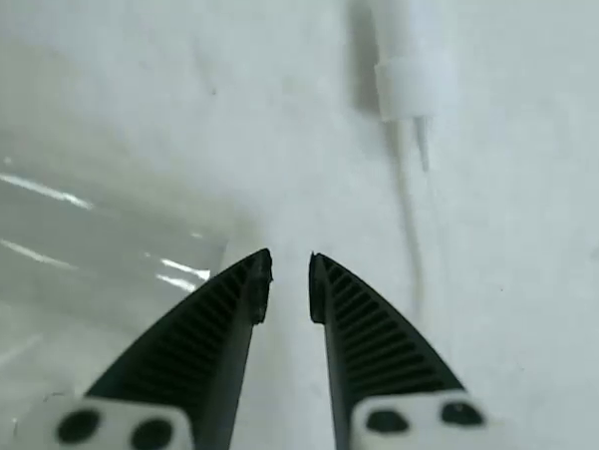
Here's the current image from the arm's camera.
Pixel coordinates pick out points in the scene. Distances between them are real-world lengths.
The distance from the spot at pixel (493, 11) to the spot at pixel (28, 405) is 21.5 cm.
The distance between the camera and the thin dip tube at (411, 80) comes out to 15.3 cm.
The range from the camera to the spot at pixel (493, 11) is 15.1 cm.
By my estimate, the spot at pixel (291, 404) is 17.4 cm from the camera.
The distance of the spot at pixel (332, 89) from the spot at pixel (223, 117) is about 3.8 cm.
